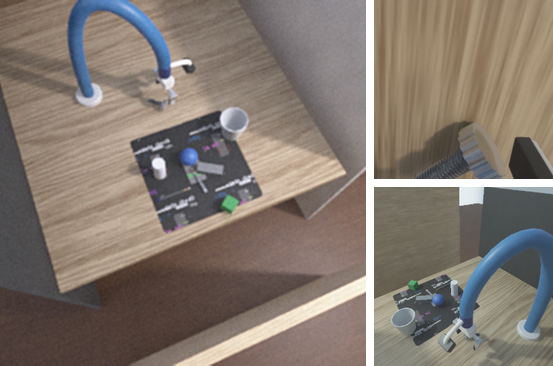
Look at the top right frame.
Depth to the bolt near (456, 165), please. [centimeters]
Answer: 13.5 centimeters
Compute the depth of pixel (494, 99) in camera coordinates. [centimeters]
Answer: 14.1 centimeters
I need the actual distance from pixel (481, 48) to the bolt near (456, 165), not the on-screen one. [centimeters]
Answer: 8.0 centimeters
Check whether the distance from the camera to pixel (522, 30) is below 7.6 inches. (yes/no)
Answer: yes
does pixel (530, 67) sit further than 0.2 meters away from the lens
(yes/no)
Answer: no
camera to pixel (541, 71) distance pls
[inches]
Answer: 5.2 inches
